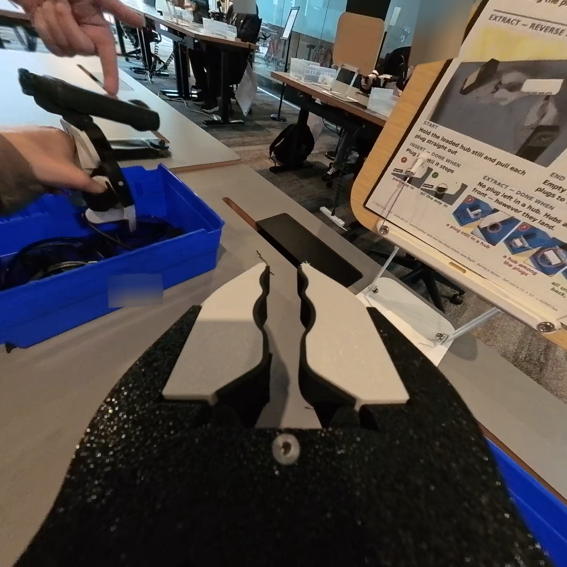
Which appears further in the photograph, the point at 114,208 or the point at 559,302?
the point at 114,208

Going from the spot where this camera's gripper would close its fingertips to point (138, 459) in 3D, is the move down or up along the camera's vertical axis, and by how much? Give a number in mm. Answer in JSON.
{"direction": "down", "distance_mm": 47}

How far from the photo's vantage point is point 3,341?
0.26 metres

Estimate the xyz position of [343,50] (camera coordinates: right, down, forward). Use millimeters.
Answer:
(377, -1466, 1494)

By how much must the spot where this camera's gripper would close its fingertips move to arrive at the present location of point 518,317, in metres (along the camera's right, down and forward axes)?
(0.247, 0.045, 0.106)

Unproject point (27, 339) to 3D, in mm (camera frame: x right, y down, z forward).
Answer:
(-299, 66, 277)

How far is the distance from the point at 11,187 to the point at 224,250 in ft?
0.92

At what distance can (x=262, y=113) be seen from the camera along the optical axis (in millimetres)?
3672

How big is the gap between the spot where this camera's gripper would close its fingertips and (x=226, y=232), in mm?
396

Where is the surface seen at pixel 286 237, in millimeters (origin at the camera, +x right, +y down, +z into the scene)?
(6, -104, 535)

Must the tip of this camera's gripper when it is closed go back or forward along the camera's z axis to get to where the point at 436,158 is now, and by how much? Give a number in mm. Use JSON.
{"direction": "forward", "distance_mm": 131}

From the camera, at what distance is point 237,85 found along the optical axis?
3091 millimetres

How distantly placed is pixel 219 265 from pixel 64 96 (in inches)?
10.81

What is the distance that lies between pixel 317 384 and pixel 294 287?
0.37m

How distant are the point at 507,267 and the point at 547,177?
9.1 cm

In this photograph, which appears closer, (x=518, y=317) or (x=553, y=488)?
(x=518, y=317)

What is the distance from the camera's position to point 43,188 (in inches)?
10.61

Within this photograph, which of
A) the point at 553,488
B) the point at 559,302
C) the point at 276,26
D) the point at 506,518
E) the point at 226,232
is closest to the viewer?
the point at 506,518

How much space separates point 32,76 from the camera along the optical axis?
24.0 cm

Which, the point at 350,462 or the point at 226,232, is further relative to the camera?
the point at 226,232

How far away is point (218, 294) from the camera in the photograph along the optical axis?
0.331 feet

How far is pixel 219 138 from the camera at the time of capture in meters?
2.68

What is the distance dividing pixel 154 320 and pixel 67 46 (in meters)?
0.34

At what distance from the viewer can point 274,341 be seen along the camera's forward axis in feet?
1.17

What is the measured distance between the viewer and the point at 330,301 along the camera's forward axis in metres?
0.10

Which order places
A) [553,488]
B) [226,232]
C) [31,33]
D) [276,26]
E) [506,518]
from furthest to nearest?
[276,26] → [31,33] → [226,232] → [553,488] → [506,518]
